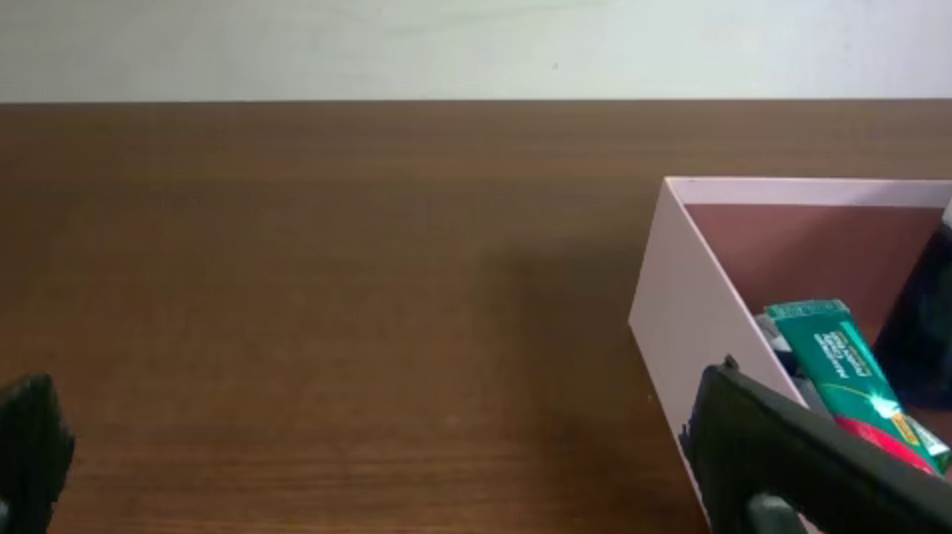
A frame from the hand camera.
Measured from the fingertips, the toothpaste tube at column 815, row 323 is 25.6 centimetres away.
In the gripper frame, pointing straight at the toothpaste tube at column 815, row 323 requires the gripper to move down.
